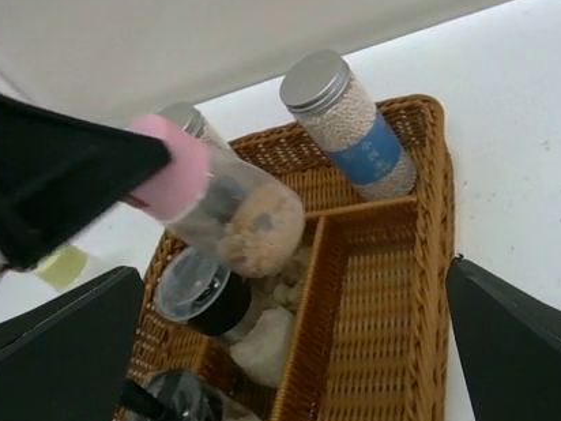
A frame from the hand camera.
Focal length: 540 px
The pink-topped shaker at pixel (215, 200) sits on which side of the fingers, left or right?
Left

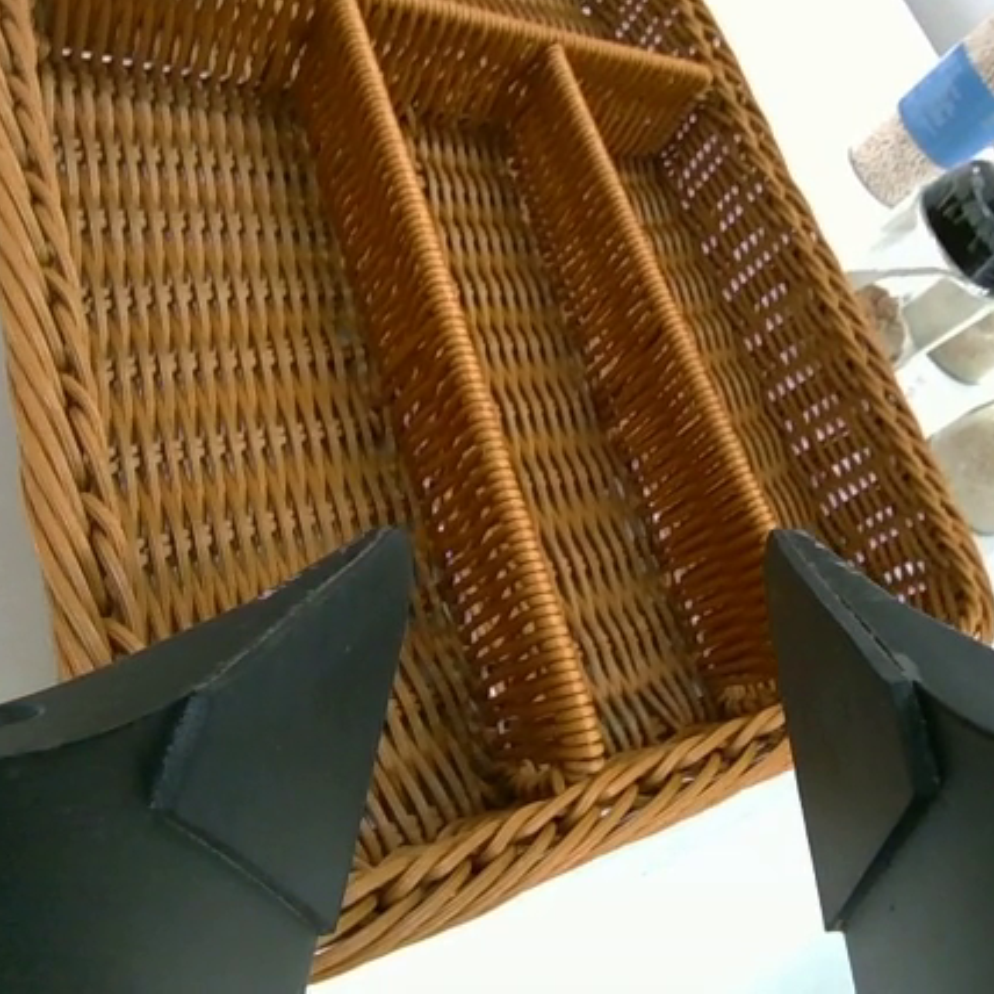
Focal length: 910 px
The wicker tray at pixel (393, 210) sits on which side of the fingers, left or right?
Left

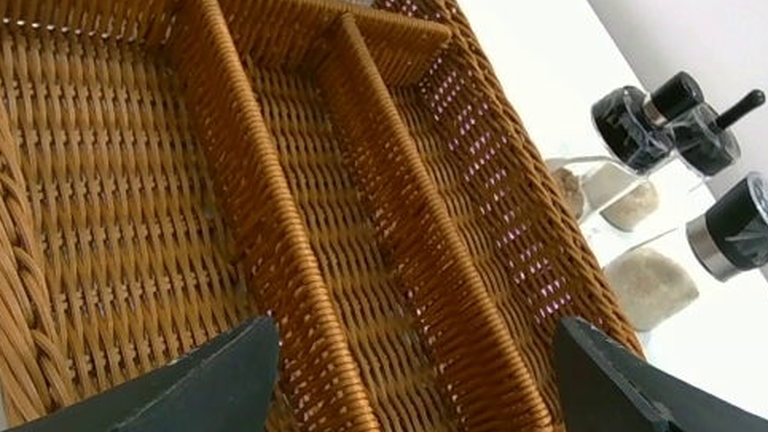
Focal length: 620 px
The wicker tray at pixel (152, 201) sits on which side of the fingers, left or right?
Left

